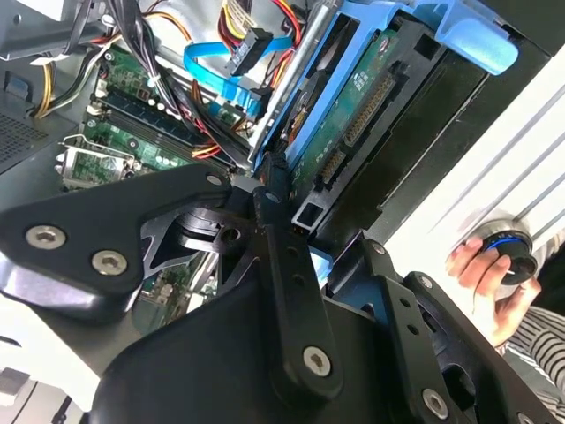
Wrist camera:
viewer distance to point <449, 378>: 3.7 inches
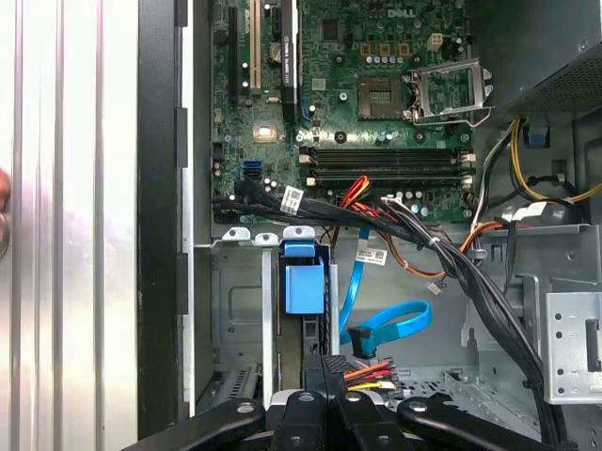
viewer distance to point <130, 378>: 14.1 inches
